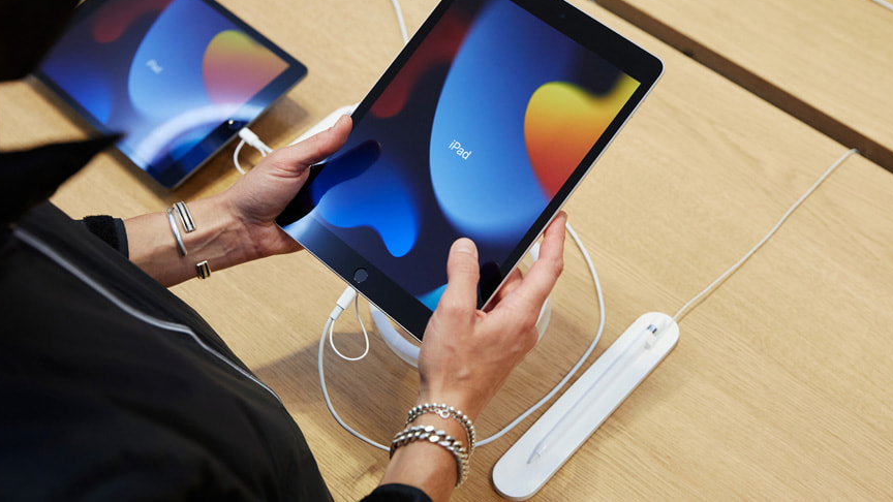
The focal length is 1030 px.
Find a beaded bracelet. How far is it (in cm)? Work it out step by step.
Position in the image: (438, 441)
Opposite edges: (401, 431), (469, 462)
Size in the image = √((469 - 401)² + (462 - 431)²) = 75 px
Physical size ≈ 6.0 cm
Depth = focal length · physical size / size in the image = 1030 · 6.0 / 75 = 82.4 cm
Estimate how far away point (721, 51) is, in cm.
115.9
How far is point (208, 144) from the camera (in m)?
1.065
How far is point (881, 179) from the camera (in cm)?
107.8
